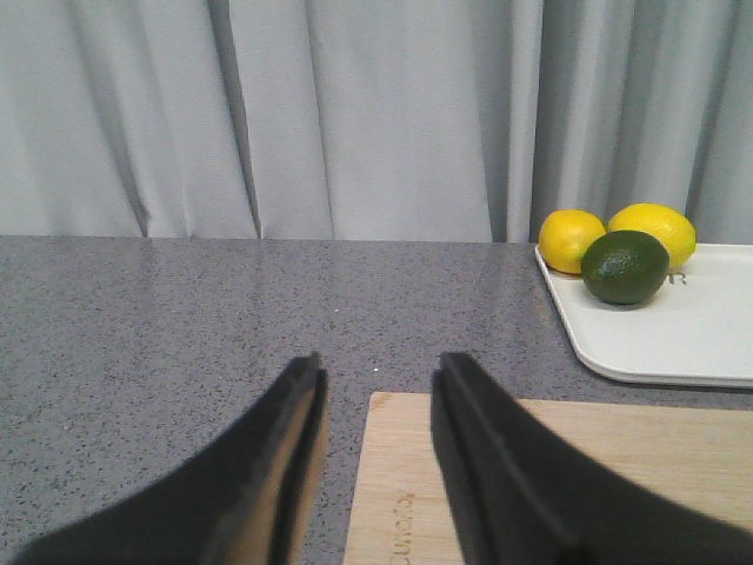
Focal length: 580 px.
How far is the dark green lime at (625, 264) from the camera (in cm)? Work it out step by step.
Real size ≈ 6.8 cm
Edge pixels: (625, 230), (625, 305)
Size in pixels = 305 - 230 = 75 px
Distance = focal length · real size / size in pixels = 580 · 6.8 / 75 = 52.6 cm
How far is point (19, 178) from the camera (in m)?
0.690
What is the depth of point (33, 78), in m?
0.639
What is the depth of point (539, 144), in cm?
67.1
